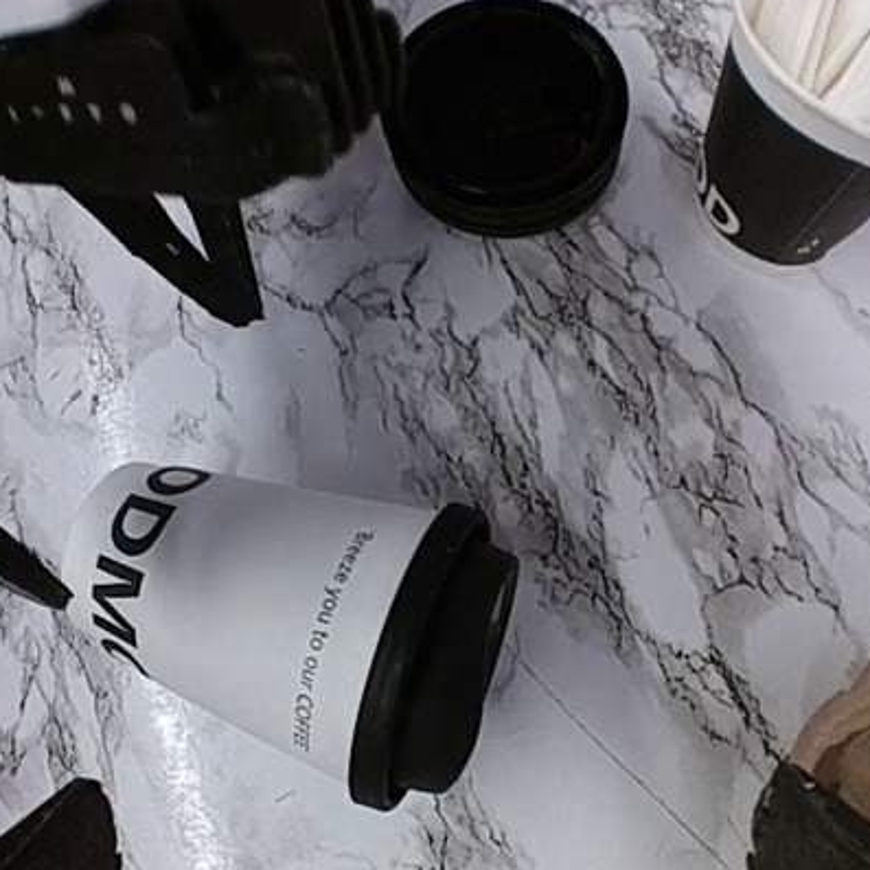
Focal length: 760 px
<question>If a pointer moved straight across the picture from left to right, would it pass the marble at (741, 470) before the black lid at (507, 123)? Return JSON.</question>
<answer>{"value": "no"}</answer>
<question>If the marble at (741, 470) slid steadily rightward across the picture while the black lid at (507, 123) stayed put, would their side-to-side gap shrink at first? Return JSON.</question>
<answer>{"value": "no"}</answer>
